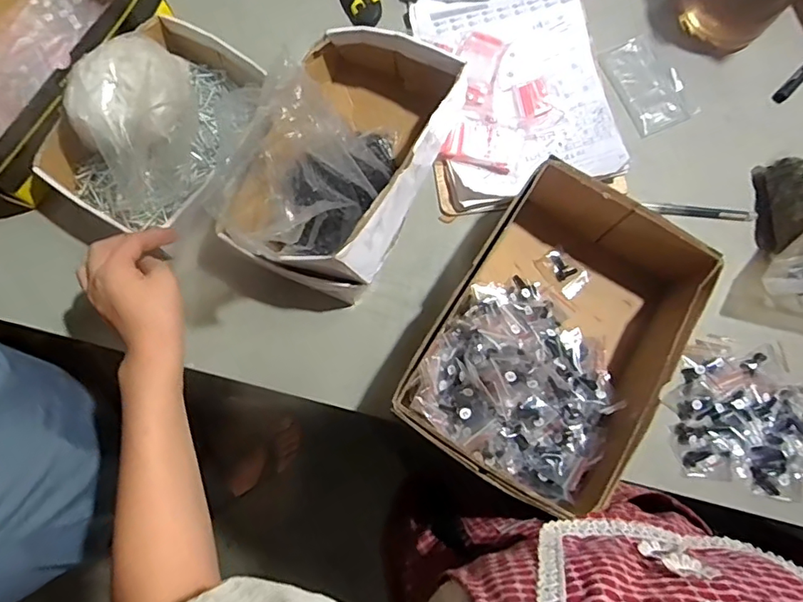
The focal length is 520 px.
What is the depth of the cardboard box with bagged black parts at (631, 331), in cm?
54.5
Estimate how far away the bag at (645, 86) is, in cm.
66.5
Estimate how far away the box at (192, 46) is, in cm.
57.4
